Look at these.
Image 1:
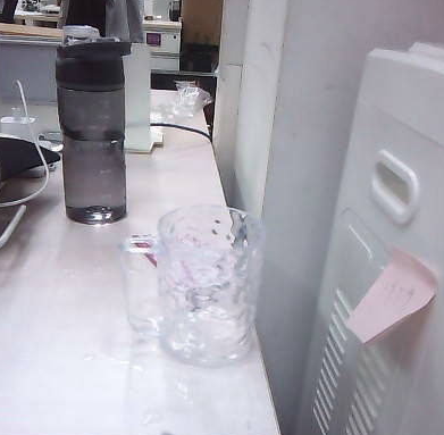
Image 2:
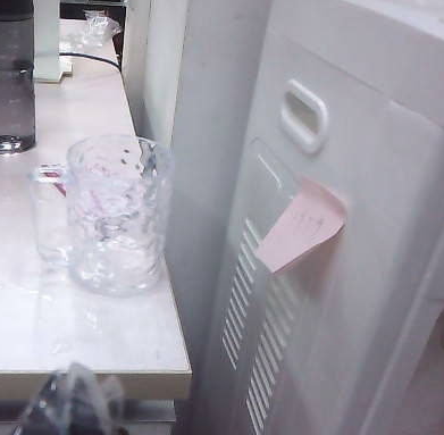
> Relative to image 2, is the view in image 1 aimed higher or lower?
higher
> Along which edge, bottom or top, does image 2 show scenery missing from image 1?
bottom
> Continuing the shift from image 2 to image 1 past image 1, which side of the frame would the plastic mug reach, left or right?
right
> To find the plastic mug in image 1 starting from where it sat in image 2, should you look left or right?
right
